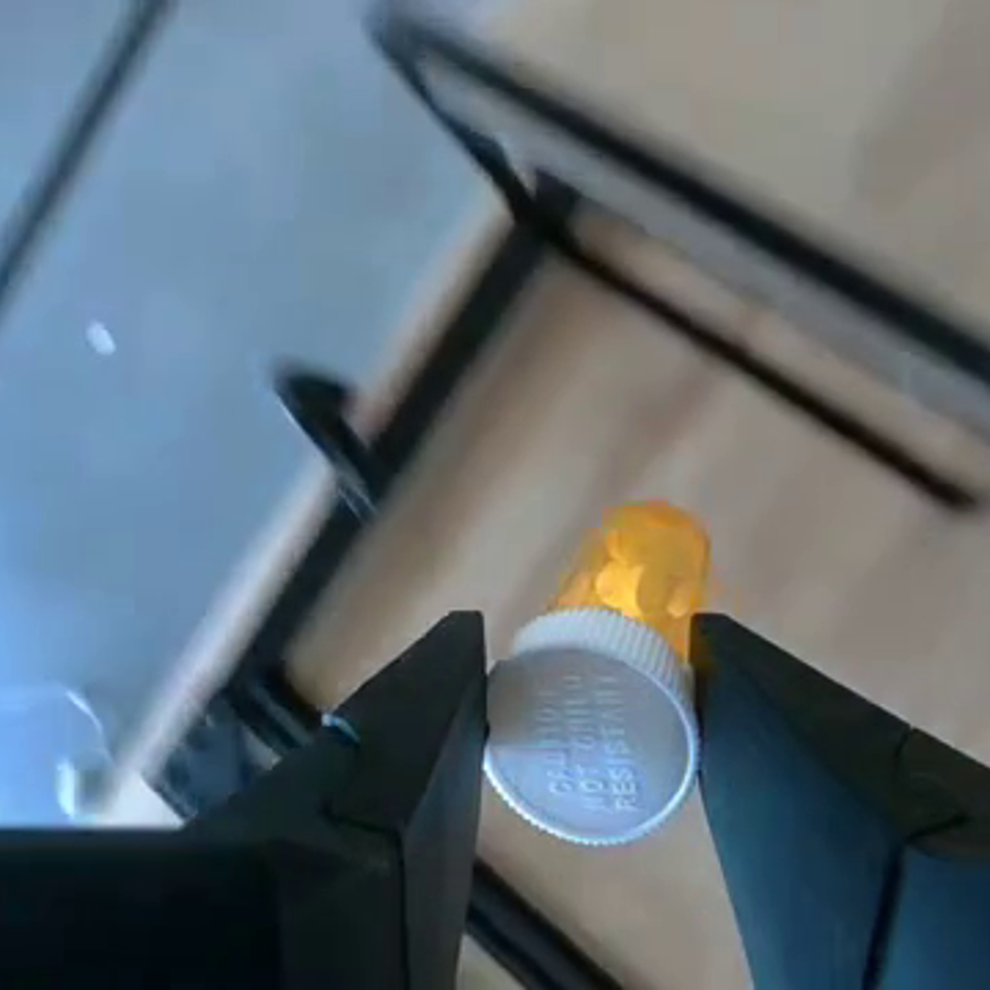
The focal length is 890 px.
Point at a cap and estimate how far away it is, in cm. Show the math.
Pixel: (589, 754)
Endpoints: (591, 609), (591, 842)
Size in the image = 842 - 609 = 233 px
Physical size ≈ 2.7 cm
Distance from the camera = focal length × physical size / size in the image = 890 × 2.7 / 233 = 10.3 cm
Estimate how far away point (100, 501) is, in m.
1.568
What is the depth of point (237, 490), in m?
1.470
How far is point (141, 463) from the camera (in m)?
1.541
